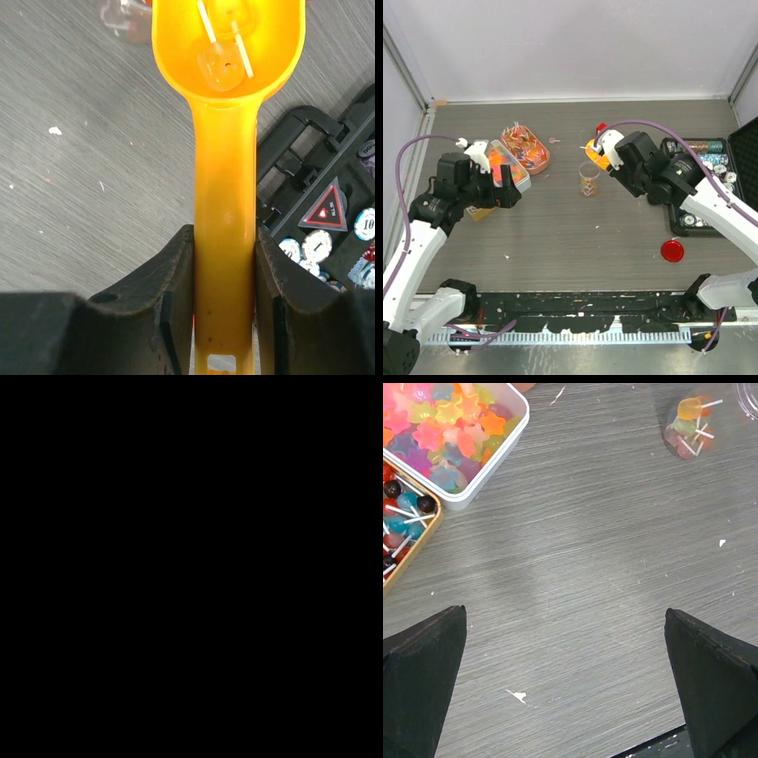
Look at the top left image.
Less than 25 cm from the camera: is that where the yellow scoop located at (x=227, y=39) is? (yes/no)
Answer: yes
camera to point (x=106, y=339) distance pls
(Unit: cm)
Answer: 4.6 cm
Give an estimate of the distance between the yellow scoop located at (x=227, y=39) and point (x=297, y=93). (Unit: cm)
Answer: 27.6 cm
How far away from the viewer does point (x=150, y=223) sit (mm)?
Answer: 368 mm
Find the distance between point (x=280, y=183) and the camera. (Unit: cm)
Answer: 38.7 cm
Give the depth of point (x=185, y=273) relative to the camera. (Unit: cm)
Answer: 9.7 cm
